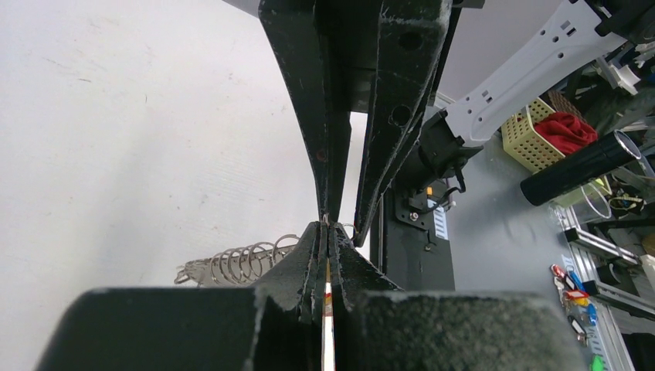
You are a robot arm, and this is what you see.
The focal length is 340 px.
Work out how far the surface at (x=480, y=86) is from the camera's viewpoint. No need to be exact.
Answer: I'd estimate 43 centimetres.
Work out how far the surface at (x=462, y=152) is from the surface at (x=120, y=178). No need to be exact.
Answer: Estimated: 45 centimetres.
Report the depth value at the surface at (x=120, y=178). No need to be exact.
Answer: Depth: 37 centimetres.
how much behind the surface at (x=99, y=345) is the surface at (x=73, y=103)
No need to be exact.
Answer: Depth difference is 35 centimetres.
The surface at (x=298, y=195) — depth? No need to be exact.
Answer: Somewhere near 47 centimetres.
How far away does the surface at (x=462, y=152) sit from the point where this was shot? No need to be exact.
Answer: 49 centimetres or so.
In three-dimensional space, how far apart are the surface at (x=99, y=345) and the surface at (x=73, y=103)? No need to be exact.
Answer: ~46 centimetres
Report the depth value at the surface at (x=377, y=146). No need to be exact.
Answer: Somewhere near 15 centimetres.
